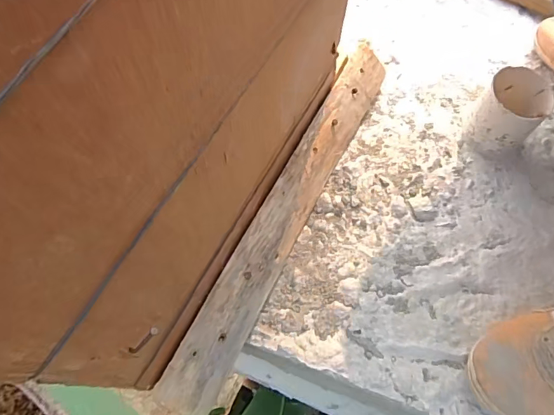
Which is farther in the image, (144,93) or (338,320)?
(338,320)

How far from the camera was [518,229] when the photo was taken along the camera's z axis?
490 millimetres

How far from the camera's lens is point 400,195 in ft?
1.67

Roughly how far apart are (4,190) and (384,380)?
0.39 m

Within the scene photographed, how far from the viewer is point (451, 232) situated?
49.0cm

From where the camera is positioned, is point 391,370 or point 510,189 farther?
point 510,189

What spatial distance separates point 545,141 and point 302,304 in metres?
0.39

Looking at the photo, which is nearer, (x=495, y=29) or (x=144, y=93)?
(x=144, y=93)

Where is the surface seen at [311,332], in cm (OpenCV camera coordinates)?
(3.8, 13.2, 45.0)

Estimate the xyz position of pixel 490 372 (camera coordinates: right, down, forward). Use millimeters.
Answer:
(199, 154, 389)

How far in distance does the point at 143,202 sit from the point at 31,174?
0.283 ft

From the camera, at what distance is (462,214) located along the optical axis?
503 mm

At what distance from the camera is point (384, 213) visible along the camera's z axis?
19.68 inches

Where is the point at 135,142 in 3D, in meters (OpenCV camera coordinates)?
(-0.066, -0.031, 0.204)

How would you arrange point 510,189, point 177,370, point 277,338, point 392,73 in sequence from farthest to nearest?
1. point 392,73
2. point 510,189
3. point 277,338
4. point 177,370

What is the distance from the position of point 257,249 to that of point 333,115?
187 mm

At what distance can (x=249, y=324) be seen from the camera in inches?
17.64

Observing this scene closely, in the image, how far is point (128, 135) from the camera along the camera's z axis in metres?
0.20

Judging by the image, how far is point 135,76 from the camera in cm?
18.1

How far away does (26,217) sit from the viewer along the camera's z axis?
16.4cm

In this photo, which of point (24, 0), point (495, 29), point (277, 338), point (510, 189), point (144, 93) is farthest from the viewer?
point (495, 29)

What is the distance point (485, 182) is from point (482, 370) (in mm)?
232

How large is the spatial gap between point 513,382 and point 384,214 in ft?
0.69
